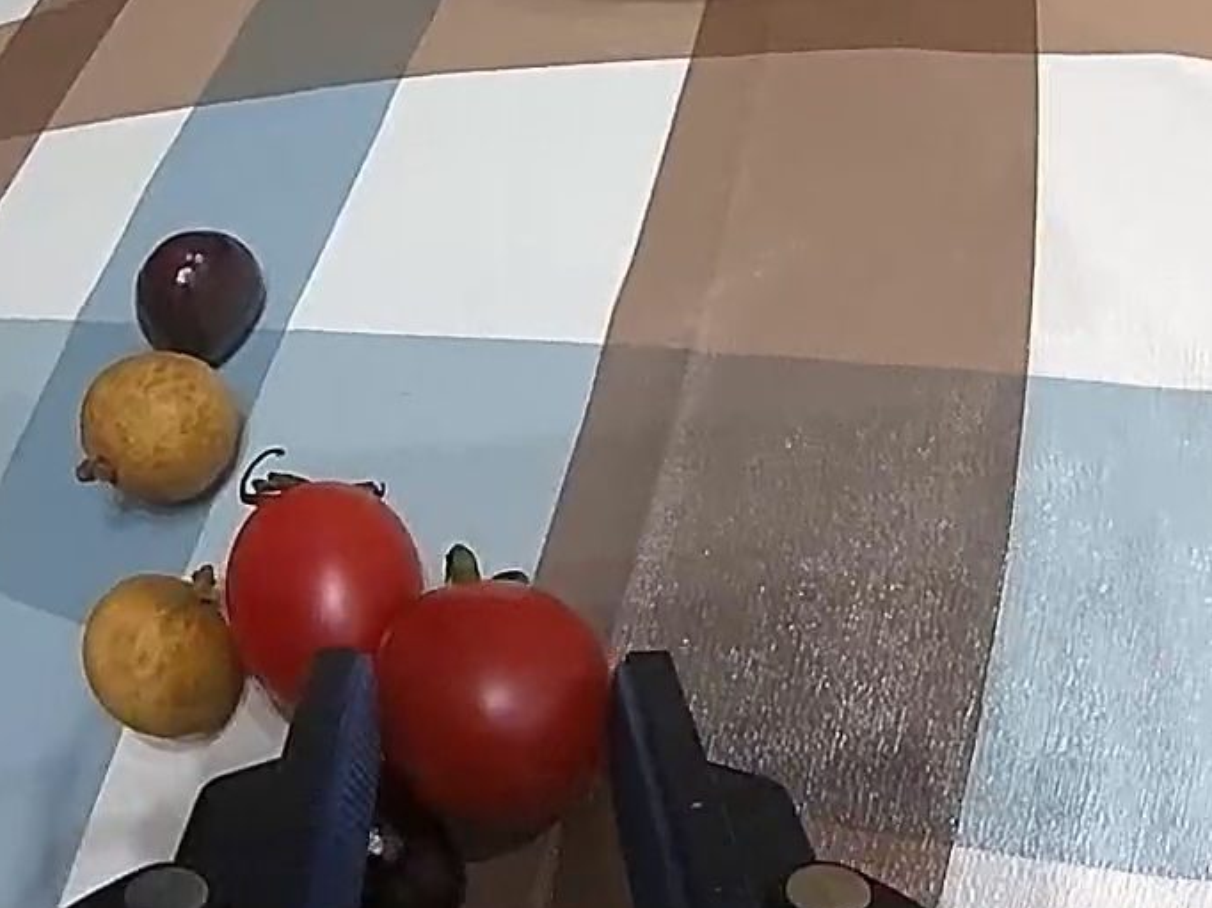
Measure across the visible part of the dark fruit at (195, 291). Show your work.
Real size ≈ 2.5 cm
Endpoints: (139, 275), (262, 312)
Apparent size = √((262 - 139)² + (312 - 275)²) = 128 px
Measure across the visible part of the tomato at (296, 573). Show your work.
Real size ≈ 2.8 cm
Endpoints: (235, 635), (378, 492)
Apparent size = √((378 - 235)² + (635 - 492)²) = 202 px
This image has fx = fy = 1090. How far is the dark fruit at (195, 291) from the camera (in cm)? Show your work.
Depth = focal length · real size / apparent size = 1090 · 2.5 / 128 = 21.3 cm
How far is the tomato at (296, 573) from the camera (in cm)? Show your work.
Depth = focal length · real size / apparent size = 1090 · 2.8 / 202 = 15.1 cm
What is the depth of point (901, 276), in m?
0.154
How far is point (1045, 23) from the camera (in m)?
0.164
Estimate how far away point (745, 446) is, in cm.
15.2
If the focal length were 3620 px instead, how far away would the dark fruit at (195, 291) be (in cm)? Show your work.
Depth = focal length · real size / apparent size = 3620 · 2.5 / 128 = 70.7 cm
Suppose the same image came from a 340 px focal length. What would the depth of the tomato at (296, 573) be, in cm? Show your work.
Depth = focal length · real size / apparent size = 340 · 2.8 / 202 = 4.7 cm
